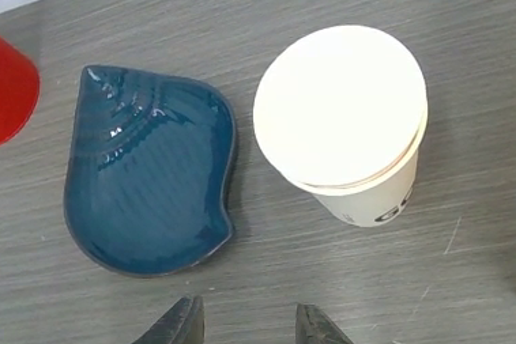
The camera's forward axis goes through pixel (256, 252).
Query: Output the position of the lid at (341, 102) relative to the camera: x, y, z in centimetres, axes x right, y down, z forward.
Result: (4.3, -7.7, 27.3)
